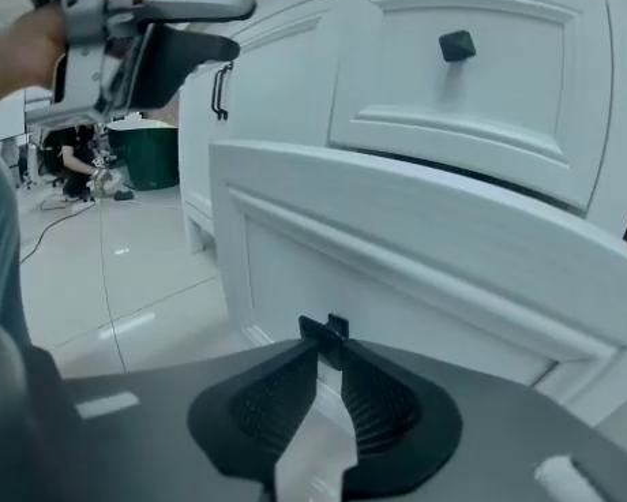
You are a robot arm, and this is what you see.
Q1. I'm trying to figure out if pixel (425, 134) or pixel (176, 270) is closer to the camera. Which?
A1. pixel (425, 134)

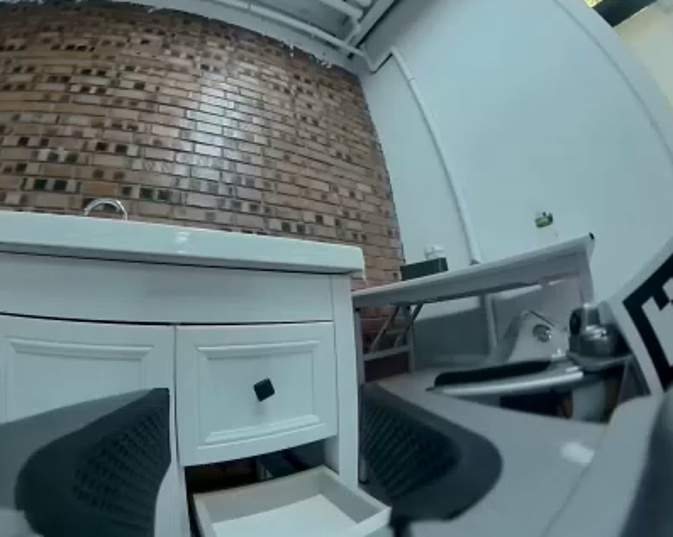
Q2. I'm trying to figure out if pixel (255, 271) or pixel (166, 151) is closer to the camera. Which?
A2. pixel (255, 271)

